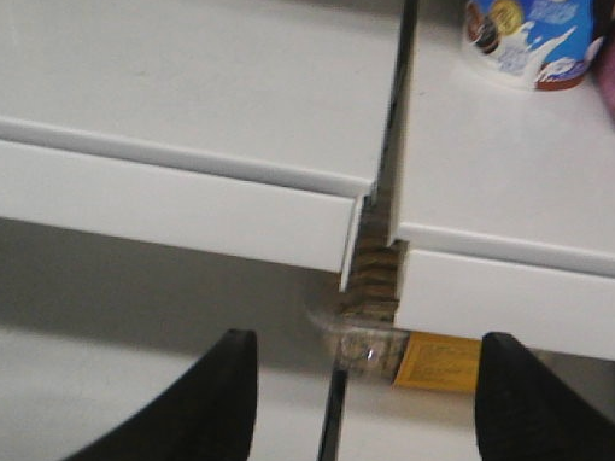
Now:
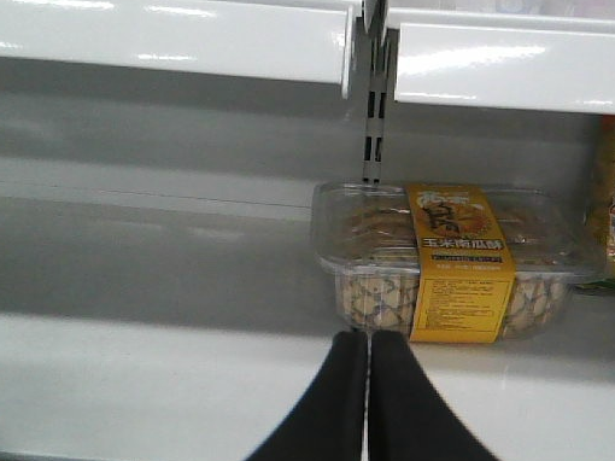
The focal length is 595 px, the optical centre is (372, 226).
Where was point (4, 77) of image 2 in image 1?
out of view
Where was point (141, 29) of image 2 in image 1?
[119, 196]
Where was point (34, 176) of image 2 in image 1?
hidden
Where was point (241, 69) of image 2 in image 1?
[232, 248]
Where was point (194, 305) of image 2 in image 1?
[175, 323]
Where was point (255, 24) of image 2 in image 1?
[250, 205]
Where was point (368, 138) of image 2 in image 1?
hidden
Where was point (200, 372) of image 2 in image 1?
hidden
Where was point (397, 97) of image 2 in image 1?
[403, 324]
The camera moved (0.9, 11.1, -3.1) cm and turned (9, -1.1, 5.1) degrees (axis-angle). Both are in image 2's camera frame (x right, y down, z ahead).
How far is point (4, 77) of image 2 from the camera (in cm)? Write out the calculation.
Same point in image 1: out of view, so can't triangulate
Depth by eye ≈ 63.3 cm
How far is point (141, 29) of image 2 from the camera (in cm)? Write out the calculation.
Same point in image 1: (119, 196)
Lens distortion: small
Corrected for the turn = (119, 196) rotated by (-9, 1.1, -5.1) degrees = (133, 312)
Shift in y = 312 − 29 = 283 px
Pixels from centre = 312 − 226 = 86 px
Depth = (focal length × move down − pixels from centre × move ahead) / shift = (595 × 11.1 − 86 × (-3.1)) / 283 = (6604.5 − (-266.6)) / 283 = 6871.1 / 283 = 24.3 cm
